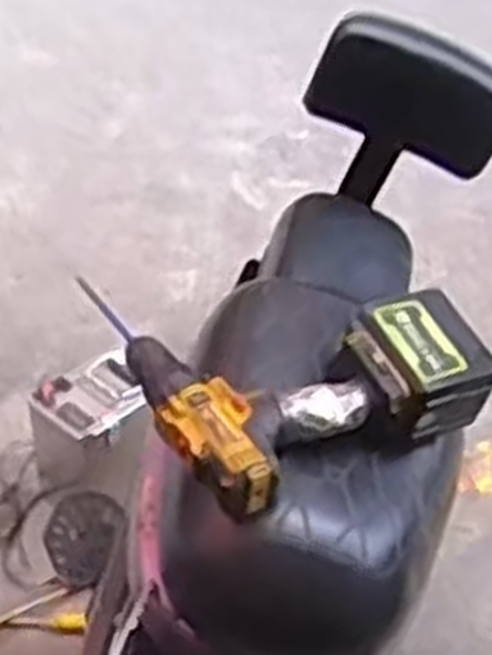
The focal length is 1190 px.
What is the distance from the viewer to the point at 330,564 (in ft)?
3.029

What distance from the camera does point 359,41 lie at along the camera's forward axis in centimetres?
130.2

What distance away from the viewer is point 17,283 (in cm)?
223.5

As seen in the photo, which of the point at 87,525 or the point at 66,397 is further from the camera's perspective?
the point at 66,397

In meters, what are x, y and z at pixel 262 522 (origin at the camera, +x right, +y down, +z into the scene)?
(0.012, 0.154, 0.932)

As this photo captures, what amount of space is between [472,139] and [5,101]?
1521 millimetres

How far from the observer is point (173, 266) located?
2349 millimetres

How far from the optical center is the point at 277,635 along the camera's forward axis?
0.961m

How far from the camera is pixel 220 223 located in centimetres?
241.7

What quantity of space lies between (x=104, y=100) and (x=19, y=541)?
1.171 m

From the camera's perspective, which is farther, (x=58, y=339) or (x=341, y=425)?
(x=58, y=339)

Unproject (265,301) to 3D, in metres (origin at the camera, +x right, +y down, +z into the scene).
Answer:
(0.017, -0.022, 1.077)

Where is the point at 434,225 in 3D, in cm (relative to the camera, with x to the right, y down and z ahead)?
(36.8, -19.8, 234.7)

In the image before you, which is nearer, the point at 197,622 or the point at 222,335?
the point at 197,622

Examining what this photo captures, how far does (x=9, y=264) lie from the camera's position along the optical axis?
2.290 metres

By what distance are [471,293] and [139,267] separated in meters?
0.641

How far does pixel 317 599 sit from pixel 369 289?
440mm

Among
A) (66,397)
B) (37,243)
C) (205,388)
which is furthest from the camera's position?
(37,243)

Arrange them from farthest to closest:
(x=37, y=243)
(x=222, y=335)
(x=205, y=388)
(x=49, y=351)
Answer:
1. (x=37, y=243)
2. (x=49, y=351)
3. (x=222, y=335)
4. (x=205, y=388)

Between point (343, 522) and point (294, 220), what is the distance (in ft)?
1.709

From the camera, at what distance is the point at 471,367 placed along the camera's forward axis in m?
0.980

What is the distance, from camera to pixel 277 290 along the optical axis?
107.5cm

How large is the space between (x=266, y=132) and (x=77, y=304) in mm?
651
